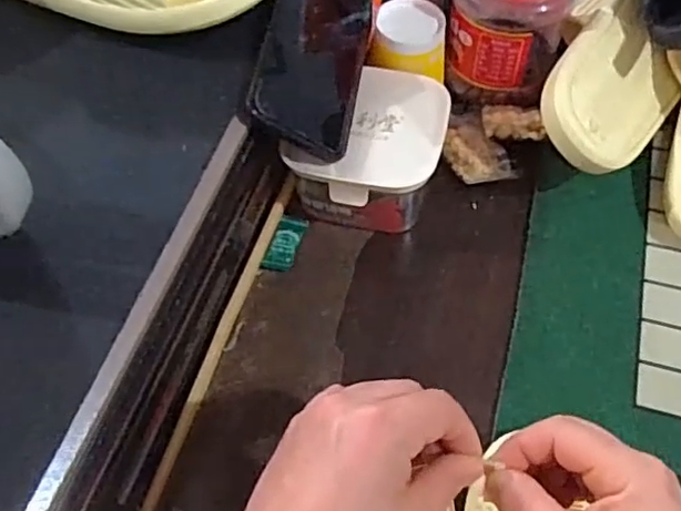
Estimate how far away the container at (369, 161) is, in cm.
48.4
